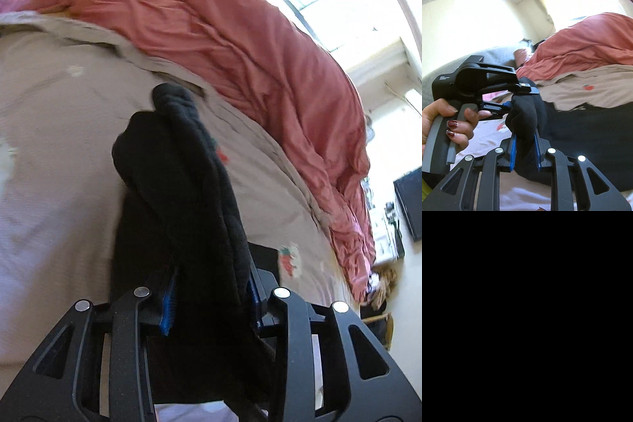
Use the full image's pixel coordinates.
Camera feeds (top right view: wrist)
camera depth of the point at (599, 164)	0.120m
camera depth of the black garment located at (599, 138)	0.166m
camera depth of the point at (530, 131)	0.111m
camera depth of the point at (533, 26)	2.215m
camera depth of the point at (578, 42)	0.442m
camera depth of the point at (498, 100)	0.694m
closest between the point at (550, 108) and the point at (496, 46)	the point at (550, 108)
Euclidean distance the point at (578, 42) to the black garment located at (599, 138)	0.537m
